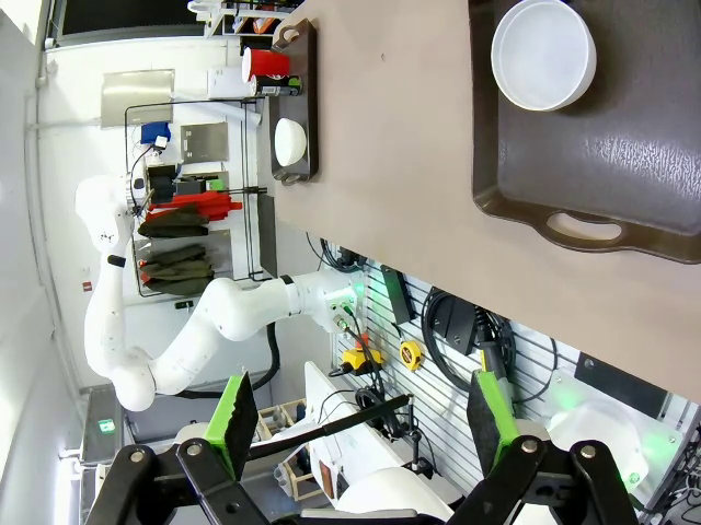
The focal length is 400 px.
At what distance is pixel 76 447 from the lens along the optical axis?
3.37 meters

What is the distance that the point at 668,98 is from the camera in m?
0.24

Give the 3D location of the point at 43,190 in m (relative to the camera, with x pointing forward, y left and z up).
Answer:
(3.189, 3.199, 0.822)

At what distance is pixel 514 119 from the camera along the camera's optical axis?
39.9cm

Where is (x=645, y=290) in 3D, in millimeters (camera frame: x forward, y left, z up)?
(297, -272, -19)

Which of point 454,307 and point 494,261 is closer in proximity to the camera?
point 494,261

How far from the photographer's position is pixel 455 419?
31.04 inches

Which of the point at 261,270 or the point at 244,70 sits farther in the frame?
the point at 261,270

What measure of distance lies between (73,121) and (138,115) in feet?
2.37

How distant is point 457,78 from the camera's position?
1.525 feet

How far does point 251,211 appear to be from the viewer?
437.3 cm

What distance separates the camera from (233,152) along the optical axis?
13.293 ft

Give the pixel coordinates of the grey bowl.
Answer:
[544,53]

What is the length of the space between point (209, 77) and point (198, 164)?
0.94 m

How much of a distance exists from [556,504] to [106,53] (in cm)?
452.2

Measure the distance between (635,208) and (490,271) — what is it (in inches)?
8.26

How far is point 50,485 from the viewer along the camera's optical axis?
2.41 m

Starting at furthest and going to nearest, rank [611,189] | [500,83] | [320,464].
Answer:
[320,464] → [500,83] → [611,189]
